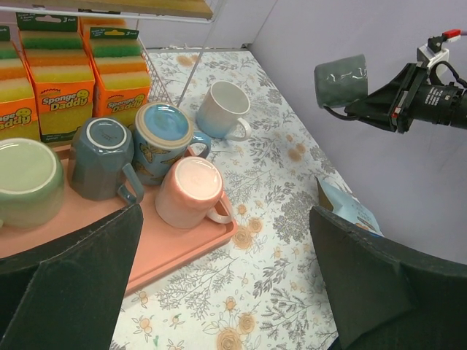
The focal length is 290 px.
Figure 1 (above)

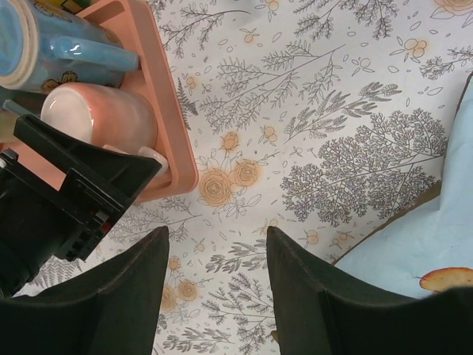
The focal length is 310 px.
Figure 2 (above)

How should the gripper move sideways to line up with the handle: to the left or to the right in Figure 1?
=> Left
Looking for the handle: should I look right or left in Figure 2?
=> Left
